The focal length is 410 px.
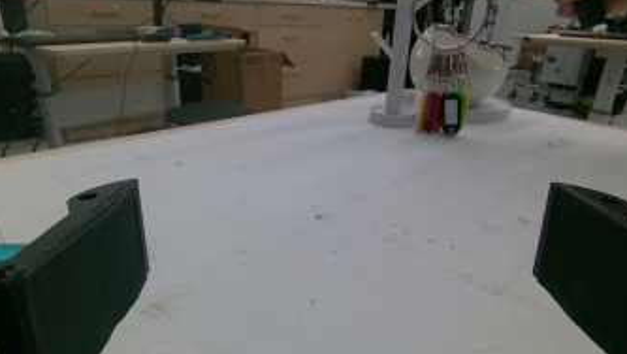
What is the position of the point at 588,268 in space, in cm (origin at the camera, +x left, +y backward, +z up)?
(-5.3, -8.0, -1.8)

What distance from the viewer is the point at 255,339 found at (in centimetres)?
17.9

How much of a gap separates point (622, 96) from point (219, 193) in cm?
260.9

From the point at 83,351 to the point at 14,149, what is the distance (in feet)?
8.47

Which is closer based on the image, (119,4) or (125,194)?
(125,194)

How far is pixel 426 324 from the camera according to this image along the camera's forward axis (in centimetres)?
19.4

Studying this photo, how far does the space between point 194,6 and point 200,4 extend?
40 millimetres

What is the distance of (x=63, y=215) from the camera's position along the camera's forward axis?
0.27 m

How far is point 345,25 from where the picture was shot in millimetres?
3217

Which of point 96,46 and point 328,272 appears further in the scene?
point 96,46

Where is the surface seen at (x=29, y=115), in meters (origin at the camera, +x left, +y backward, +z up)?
(1.622, -2.259, 0.349)

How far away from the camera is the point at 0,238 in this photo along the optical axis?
0.24m

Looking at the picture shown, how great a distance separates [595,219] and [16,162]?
16.61 inches

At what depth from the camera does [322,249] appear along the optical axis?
0.25m

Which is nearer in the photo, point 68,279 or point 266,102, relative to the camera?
point 68,279

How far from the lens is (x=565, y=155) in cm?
44.8

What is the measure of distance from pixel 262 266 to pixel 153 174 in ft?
0.54

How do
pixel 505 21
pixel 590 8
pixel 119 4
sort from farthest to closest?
pixel 505 21, pixel 119 4, pixel 590 8

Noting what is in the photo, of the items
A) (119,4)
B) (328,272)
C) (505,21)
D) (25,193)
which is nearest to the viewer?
(328,272)

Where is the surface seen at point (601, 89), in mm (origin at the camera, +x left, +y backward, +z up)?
(-1315, -1898, 401)

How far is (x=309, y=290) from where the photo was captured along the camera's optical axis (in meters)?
0.21

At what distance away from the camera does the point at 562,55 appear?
3.83 metres

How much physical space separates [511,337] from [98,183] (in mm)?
304
